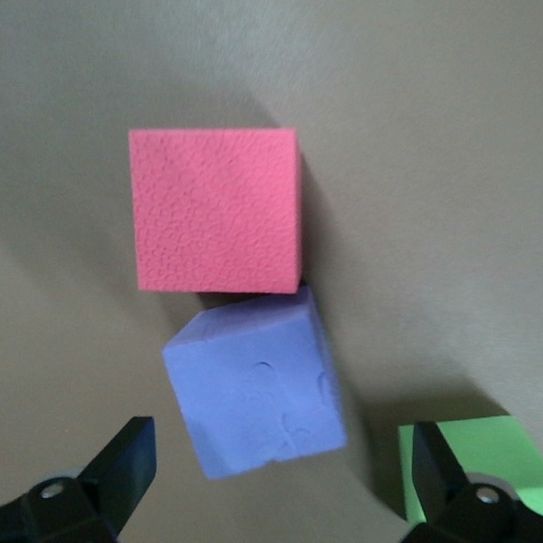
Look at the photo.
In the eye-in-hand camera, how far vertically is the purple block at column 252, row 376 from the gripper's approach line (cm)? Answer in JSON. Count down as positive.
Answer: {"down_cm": -2.6}
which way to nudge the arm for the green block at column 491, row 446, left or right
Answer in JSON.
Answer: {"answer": "right"}
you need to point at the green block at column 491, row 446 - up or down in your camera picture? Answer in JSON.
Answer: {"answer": "down"}
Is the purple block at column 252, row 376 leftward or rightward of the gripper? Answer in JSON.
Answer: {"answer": "left"}
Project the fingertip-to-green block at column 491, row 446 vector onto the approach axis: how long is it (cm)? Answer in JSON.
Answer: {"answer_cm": 4.3}
